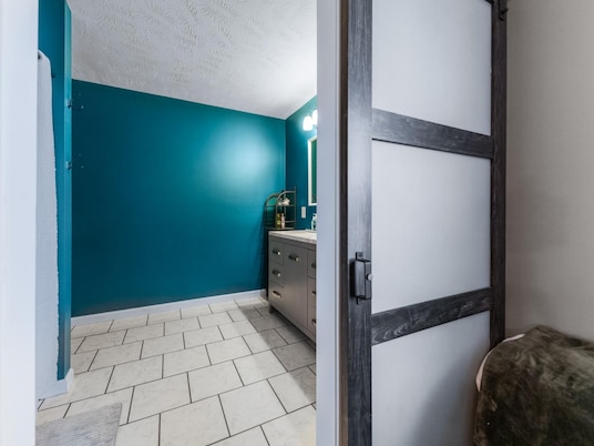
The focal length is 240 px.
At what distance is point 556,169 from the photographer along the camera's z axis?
3.45ft

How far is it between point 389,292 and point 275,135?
9.91 ft

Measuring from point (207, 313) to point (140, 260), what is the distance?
0.98 m

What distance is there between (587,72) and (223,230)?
10.1 feet

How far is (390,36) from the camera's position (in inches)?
32.7

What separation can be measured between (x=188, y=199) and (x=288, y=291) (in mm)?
1647

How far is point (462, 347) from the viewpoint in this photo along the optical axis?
41.4 inches

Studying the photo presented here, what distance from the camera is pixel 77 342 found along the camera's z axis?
2.11m

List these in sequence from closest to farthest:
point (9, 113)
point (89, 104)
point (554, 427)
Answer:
point (9, 113), point (554, 427), point (89, 104)

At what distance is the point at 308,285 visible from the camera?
80.6 inches

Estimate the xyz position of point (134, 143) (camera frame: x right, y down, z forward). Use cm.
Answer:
(-182, -88, 261)

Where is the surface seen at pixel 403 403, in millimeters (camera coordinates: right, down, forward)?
(371, 633, 891)

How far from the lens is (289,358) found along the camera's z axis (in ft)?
6.43

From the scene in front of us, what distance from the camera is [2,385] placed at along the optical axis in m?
0.39

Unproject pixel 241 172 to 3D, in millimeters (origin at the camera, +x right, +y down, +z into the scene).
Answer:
(-759, -671, 3203)

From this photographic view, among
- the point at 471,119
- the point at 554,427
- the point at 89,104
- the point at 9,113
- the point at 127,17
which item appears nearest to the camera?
the point at 9,113

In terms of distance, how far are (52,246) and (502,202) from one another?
8.02 feet

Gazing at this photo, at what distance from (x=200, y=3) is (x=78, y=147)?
194 cm

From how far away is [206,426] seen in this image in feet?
4.31

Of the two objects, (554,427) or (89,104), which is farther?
(89,104)

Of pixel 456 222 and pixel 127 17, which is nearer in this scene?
pixel 456 222

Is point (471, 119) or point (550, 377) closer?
point (550, 377)

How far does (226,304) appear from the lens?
3.07 m
